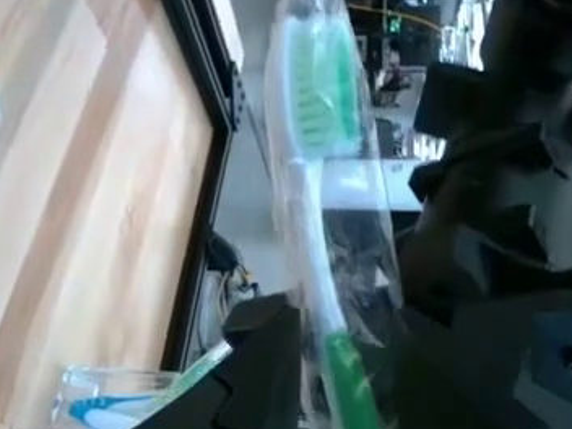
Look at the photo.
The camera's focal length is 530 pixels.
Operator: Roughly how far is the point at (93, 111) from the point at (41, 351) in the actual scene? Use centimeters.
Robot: 16.9
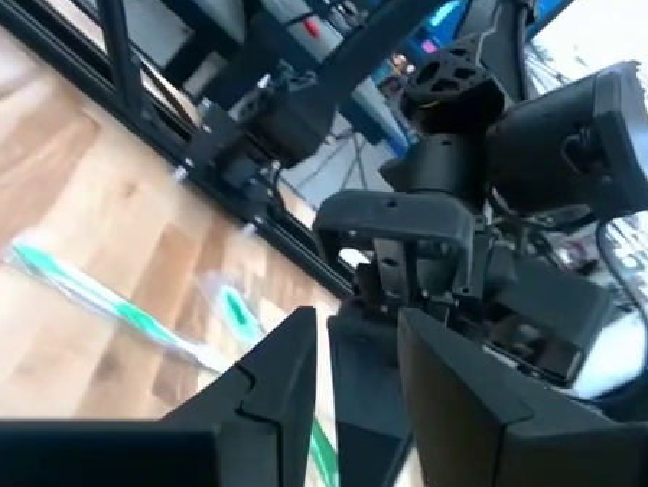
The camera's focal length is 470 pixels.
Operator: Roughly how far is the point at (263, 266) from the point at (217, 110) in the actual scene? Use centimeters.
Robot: 23.5
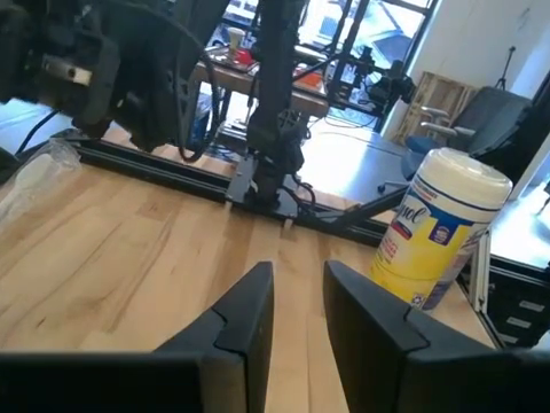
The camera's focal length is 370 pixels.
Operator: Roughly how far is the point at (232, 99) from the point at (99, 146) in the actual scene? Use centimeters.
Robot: 239.1
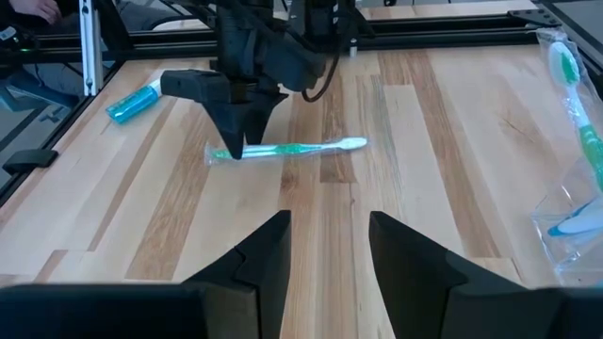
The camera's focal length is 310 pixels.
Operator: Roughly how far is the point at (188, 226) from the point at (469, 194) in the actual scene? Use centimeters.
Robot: 29.1
